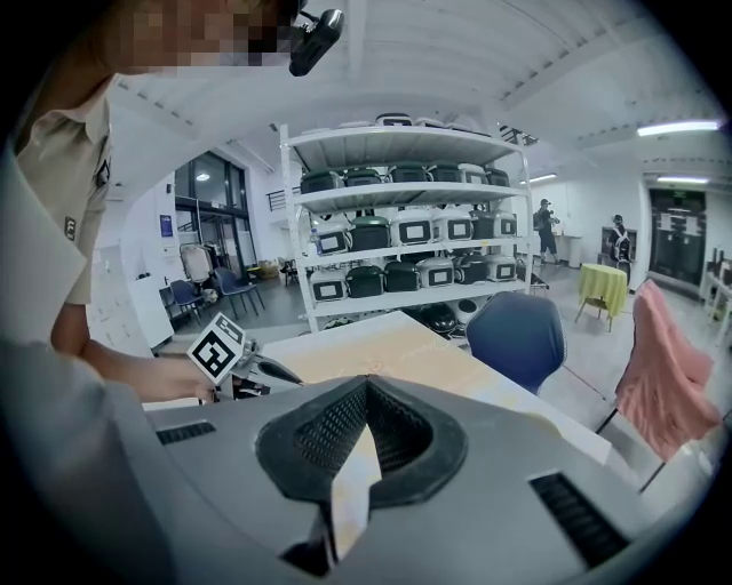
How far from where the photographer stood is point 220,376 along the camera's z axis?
0.18 meters

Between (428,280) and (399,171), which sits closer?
(399,171)

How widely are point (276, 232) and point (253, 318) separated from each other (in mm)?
4812

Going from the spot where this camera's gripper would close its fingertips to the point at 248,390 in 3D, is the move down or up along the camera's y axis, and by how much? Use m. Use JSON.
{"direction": "down", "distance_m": 0.105}

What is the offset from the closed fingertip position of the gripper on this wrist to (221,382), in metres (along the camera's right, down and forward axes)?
(-0.200, 0.076, 0.076)

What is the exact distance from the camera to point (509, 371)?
61.1 cm

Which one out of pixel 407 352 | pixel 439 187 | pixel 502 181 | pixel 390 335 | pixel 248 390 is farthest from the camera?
pixel 502 181

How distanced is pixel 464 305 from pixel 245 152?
280.78 inches

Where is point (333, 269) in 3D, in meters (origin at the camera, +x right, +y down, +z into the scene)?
(-0.287, -0.179, 1.381)

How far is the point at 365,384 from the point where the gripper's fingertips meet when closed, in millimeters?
9

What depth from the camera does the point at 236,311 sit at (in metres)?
2.38

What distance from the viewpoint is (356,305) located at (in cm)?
128.6

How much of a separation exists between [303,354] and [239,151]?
22.490 ft

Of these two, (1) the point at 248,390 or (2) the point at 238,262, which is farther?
(2) the point at 238,262

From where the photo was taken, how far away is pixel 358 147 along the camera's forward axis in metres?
1.12

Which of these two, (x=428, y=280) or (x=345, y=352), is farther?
(x=428, y=280)

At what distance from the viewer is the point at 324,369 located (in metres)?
0.46

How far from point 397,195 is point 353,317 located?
114.7cm

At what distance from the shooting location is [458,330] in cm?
143.9

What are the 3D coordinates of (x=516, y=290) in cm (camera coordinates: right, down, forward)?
(136.2, -0.2, 130.7)

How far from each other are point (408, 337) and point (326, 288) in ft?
3.00

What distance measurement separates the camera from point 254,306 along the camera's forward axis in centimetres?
237.1

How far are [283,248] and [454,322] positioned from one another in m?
6.43

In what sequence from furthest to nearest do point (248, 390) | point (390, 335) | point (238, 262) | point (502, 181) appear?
point (238, 262) → point (502, 181) → point (390, 335) → point (248, 390)

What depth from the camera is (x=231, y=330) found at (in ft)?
0.76

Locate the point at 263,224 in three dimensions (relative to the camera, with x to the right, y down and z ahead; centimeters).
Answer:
(-393.8, -250.0, 566.4)

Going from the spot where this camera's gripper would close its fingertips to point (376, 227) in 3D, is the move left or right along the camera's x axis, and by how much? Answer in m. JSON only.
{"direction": "right", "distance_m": 0.065}
